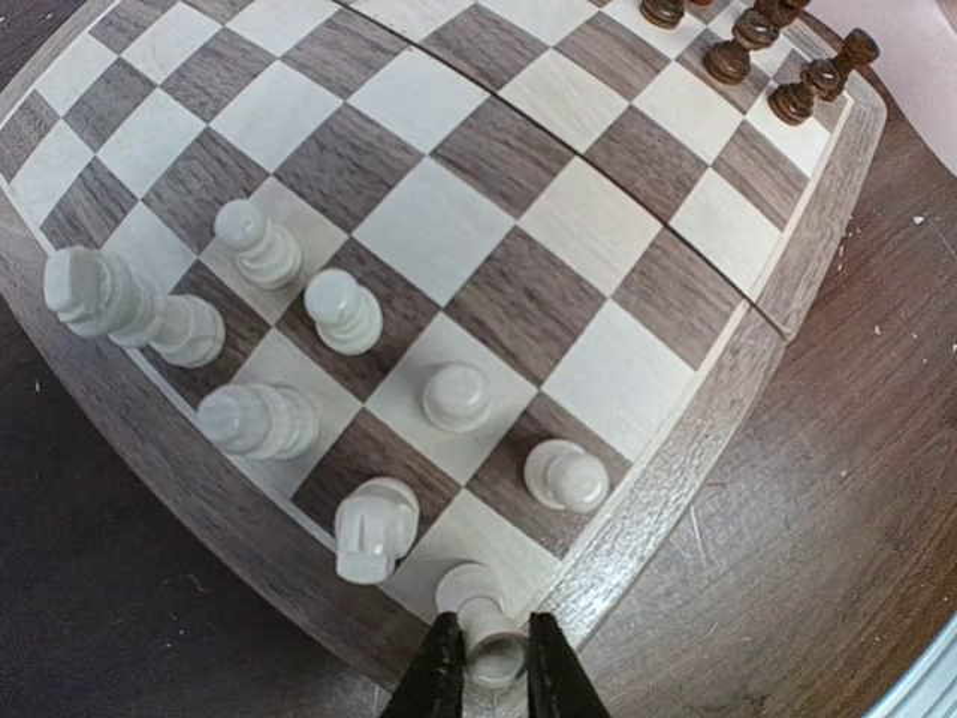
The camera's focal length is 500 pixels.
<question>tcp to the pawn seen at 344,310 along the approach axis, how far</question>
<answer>Around 2.6 cm</answer>
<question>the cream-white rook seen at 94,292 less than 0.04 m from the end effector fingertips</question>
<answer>No</answer>
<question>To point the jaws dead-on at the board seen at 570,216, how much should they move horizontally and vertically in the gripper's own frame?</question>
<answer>1.9 cm right; 7.2 cm up</answer>
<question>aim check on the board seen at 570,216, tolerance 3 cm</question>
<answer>No</answer>
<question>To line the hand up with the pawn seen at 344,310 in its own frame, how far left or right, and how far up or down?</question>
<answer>2.9 cm left; 5.9 cm up</answer>
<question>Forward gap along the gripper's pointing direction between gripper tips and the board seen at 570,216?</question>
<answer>Around 7.0 cm</answer>
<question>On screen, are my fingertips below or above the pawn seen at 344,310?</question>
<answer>Below</answer>
